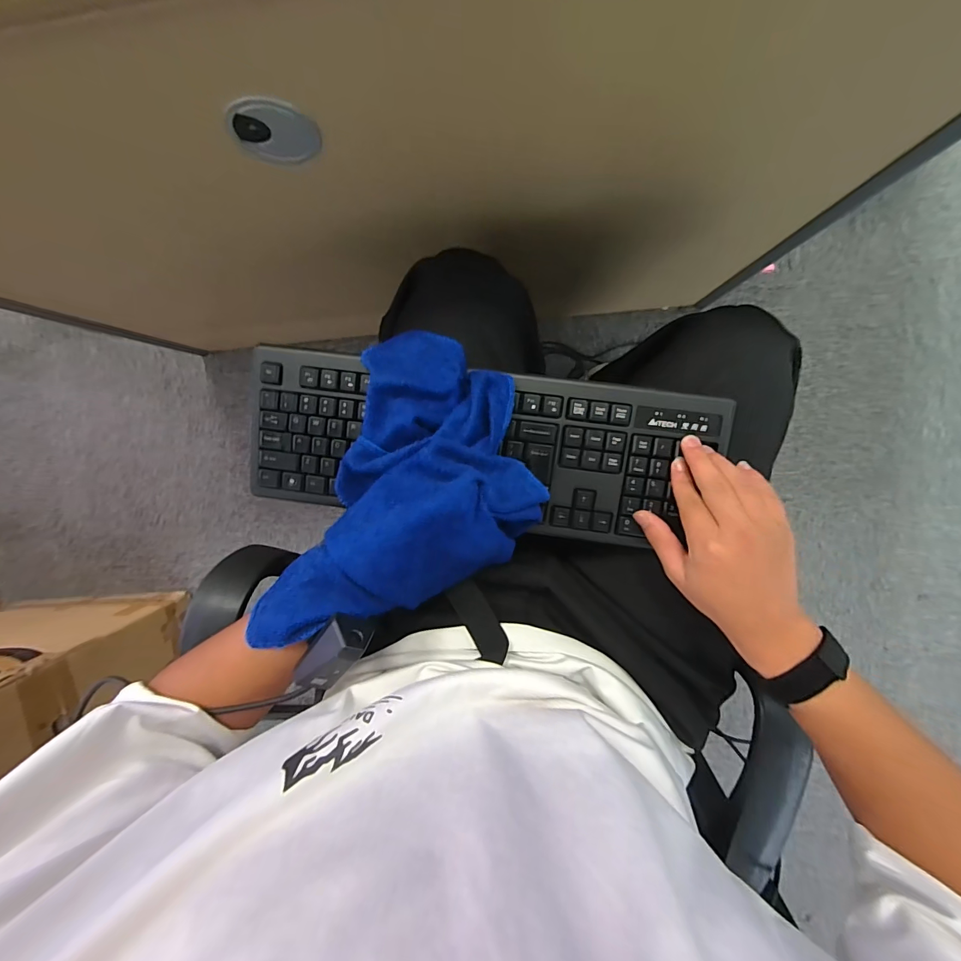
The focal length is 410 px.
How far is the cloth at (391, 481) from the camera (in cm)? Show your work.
Edges: (422, 332), (284, 647)
True size: about 28.9 cm
Size in pixels = sqrt((422 - 284)^2 + (647 - 332)^2) = 344 px
Depth = focal length * true size / size in pixels = 410 * 28.9 / 344 = 34.4 cm
